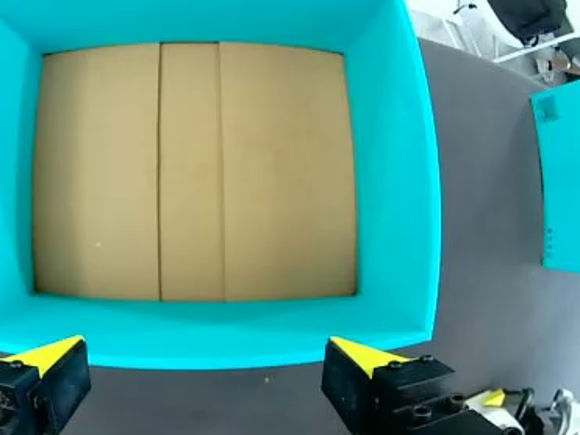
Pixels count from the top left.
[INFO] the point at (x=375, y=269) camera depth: 32.7 cm
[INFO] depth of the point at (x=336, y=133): 35.9 cm
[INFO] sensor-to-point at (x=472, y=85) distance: 42.6 cm
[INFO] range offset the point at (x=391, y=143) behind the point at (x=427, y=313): 5.2 cm
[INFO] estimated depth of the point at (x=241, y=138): 33.1 cm
